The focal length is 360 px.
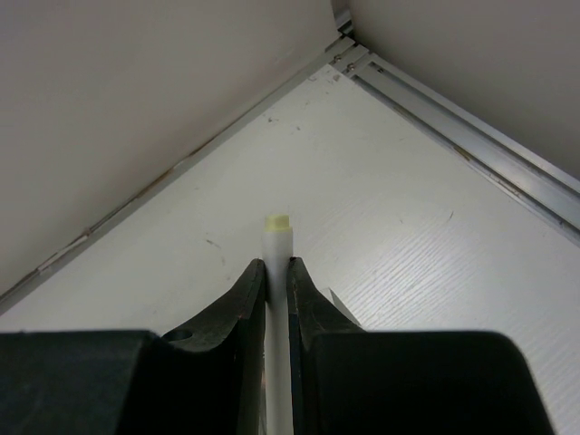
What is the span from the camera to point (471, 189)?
34.5 centimetres

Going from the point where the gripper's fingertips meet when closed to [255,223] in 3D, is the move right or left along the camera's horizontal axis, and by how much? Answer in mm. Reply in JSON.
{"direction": "left", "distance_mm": 36}

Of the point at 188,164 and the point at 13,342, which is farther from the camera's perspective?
the point at 188,164

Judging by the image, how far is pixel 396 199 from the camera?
365 millimetres

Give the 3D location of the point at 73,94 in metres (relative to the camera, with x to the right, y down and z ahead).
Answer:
(-0.231, -0.133, 0.376)

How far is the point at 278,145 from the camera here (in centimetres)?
44.5

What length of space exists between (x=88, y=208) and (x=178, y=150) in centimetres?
14.3

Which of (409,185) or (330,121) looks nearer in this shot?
(409,185)

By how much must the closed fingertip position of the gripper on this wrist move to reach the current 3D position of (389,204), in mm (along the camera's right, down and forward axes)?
(104, -35, 216)

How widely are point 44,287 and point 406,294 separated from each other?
1.477 feet

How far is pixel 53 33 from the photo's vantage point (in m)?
0.332

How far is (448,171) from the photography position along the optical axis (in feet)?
1.185

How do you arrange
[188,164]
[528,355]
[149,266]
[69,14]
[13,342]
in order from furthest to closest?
[188,164] → [149,266] → [69,14] → [528,355] → [13,342]

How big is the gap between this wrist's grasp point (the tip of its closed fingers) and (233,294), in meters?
0.047

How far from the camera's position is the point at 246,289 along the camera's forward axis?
10.7cm

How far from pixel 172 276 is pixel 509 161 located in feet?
1.244

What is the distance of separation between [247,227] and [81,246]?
24.8 cm

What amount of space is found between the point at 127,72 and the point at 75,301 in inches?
11.00

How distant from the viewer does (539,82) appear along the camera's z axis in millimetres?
307

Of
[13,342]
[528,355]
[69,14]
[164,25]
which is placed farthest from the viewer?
[164,25]

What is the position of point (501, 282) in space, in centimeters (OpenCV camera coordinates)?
(17.8, 5.3, 30.1)

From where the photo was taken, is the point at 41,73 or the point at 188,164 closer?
the point at 41,73

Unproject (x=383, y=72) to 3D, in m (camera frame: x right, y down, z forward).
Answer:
(0.120, -0.191, 0.464)

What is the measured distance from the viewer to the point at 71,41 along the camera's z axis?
0.343 m

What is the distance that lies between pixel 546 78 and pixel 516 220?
0.123 meters

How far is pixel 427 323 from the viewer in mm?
305

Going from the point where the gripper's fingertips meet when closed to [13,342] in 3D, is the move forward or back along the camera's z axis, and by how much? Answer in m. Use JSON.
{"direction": "back", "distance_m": 0.116}
